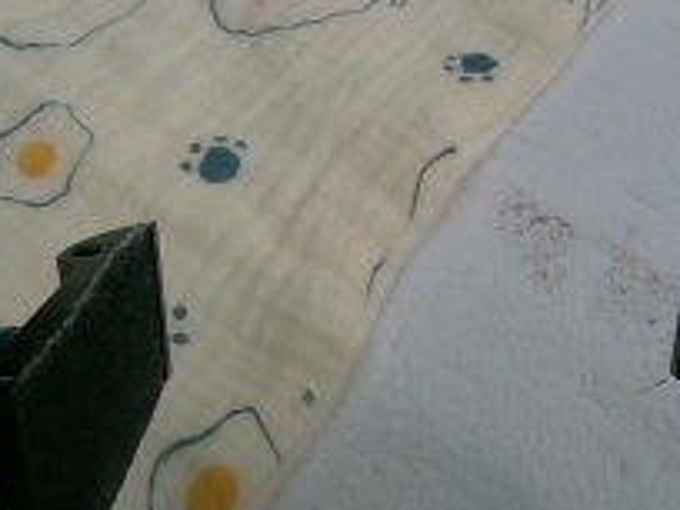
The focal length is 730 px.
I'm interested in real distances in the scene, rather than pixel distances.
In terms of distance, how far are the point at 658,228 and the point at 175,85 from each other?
12.7 centimetres

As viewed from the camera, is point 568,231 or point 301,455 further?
point 568,231

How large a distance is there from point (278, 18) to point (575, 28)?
8.7 cm

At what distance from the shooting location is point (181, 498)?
131mm

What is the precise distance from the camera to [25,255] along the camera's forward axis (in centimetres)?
16.1

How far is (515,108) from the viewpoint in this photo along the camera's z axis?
190 millimetres

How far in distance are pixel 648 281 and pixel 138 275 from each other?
0.113 meters

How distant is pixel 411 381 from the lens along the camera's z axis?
14.4 centimetres

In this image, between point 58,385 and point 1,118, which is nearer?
point 58,385

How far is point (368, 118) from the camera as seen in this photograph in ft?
0.614

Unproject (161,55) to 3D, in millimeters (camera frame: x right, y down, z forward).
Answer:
(-50, -56, 201)

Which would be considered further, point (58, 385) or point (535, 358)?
point (535, 358)

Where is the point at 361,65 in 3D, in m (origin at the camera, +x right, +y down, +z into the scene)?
(0.006, -0.053, 0.199)

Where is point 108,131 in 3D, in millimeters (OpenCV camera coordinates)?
(-59, -31, 183)

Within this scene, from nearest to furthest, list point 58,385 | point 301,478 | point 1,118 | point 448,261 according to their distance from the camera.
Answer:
point 58,385
point 301,478
point 448,261
point 1,118

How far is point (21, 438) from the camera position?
0.066m

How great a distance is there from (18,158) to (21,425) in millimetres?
128

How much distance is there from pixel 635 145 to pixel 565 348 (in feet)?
0.213

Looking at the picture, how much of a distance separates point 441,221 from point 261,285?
44mm

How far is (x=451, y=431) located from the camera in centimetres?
13.8

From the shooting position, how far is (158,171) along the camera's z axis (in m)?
0.176

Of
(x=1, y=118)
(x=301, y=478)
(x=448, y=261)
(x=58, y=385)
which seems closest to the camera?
(x=58, y=385)

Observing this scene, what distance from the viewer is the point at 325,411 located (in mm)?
140
